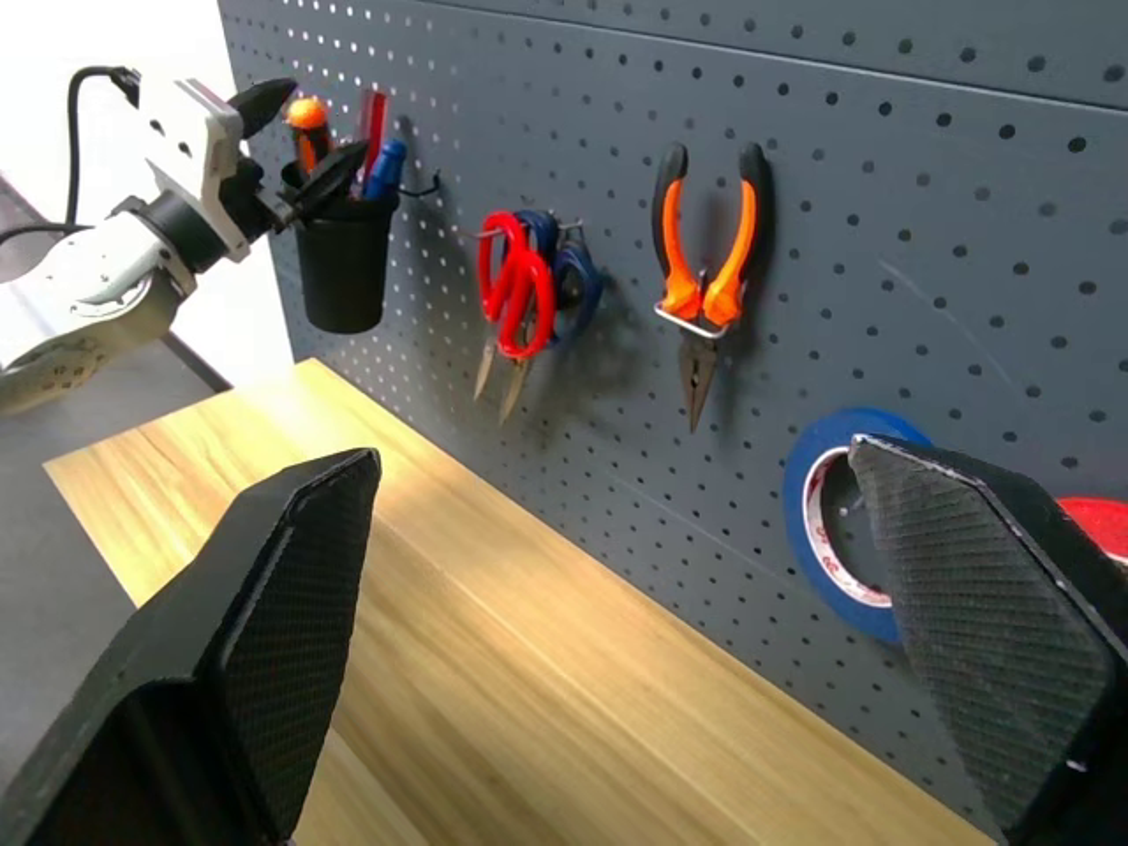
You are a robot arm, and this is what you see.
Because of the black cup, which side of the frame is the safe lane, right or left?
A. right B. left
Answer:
A.
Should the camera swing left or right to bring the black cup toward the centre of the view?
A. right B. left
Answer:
B.
